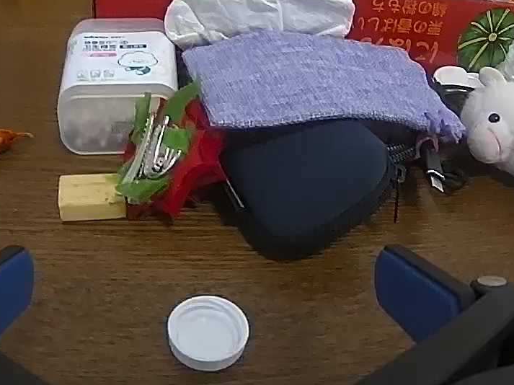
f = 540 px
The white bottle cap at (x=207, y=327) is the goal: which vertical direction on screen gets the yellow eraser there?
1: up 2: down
2
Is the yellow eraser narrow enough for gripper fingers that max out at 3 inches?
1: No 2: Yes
2
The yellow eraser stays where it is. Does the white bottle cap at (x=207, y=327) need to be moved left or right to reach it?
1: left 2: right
1
